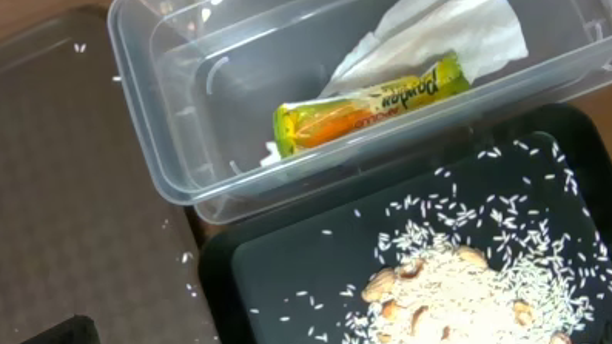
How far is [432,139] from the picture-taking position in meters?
0.35

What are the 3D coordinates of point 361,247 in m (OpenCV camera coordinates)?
(0.039, 0.053, 0.348)

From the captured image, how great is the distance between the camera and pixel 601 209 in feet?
1.05

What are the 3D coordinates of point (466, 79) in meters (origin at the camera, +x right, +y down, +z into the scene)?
(0.110, -0.063, 0.335)

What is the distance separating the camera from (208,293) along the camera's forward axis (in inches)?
14.08

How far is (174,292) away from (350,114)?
0.18 m

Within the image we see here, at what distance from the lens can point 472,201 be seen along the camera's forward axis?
1.117 feet

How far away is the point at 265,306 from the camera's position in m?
0.35

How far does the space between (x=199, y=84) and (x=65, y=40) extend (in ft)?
0.40

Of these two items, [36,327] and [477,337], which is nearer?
[477,337]

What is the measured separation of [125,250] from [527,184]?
0.967ft

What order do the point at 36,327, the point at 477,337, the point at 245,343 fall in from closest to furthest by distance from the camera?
the point at 477,337 < the point at 245,343 < the point at 36,327

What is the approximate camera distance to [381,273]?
1.123ft

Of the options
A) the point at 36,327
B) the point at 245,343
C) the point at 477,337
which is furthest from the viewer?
the point at 36,327

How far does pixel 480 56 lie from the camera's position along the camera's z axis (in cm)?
33.4

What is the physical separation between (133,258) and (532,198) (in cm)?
29.1

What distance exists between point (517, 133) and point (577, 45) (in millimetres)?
79

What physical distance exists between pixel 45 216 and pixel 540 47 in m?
0.39

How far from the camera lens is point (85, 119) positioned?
40.1 centimetres

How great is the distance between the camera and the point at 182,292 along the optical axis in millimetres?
368

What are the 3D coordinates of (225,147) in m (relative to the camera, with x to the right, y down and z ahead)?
(-0.059, -0.018, 0.378)

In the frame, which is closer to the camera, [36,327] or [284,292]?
[284,292]

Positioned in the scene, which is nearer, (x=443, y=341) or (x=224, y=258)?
(x=443, y=341)
